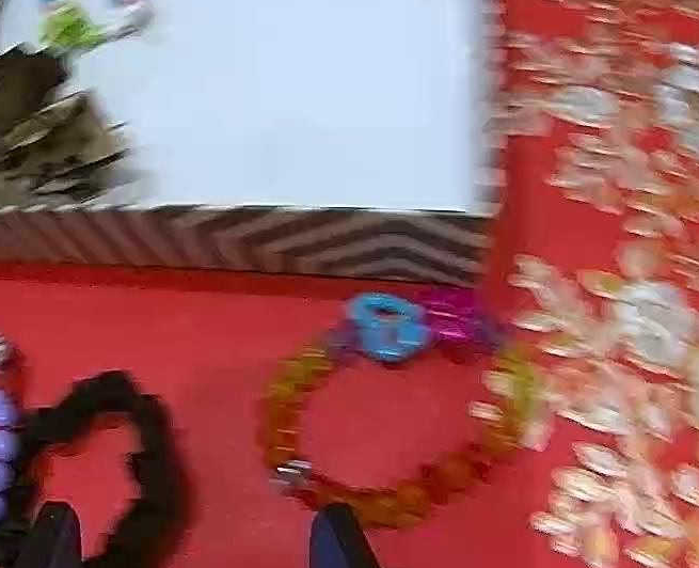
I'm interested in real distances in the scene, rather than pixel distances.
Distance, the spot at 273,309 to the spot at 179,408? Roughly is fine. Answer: roughly 4 centimeters
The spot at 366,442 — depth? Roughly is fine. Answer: That's 17 centimeters.
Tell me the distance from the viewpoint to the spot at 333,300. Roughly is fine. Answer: The spot at 333,300 sits about 20 centimeters away.
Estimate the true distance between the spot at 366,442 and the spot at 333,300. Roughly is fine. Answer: approx 4 centimeters
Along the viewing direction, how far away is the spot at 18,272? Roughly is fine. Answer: 21 centimeters, roughly.
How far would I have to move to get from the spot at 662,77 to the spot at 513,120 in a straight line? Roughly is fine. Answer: approx 7 centimeters
